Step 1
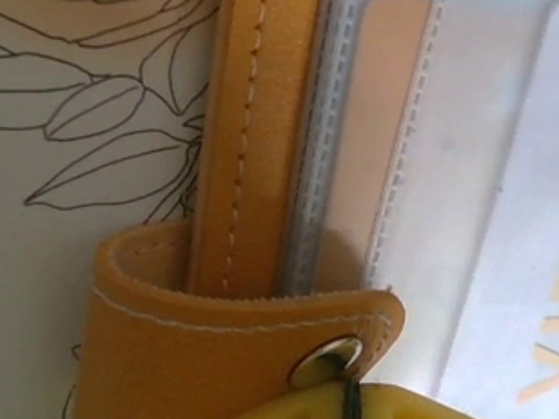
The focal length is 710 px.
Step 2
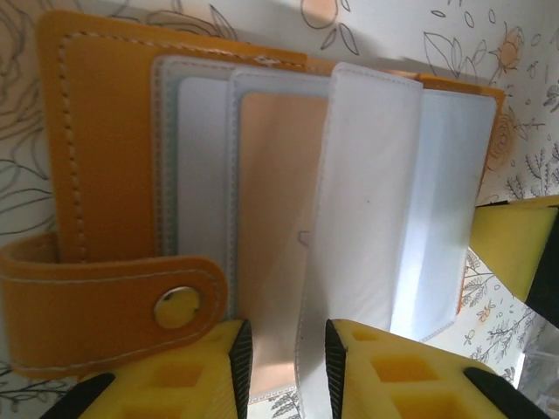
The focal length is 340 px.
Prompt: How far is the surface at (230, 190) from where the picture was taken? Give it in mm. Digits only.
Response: 81

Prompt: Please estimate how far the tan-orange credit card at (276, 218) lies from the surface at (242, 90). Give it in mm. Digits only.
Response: 33

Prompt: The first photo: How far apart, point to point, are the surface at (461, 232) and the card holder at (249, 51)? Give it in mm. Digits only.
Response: 40

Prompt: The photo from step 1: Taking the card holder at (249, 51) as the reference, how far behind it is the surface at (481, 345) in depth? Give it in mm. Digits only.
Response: 30

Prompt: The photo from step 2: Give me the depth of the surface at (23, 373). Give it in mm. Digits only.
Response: 62

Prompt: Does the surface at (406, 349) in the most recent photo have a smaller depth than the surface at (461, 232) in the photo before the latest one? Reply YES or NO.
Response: YES

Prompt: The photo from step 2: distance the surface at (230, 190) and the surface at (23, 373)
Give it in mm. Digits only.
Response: 53

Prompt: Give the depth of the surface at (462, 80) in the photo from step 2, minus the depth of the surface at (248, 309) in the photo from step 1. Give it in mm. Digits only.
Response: 58

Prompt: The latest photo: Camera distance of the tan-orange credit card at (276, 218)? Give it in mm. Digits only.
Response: 90

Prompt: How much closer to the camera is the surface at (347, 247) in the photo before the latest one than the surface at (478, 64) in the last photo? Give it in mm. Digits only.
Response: 49

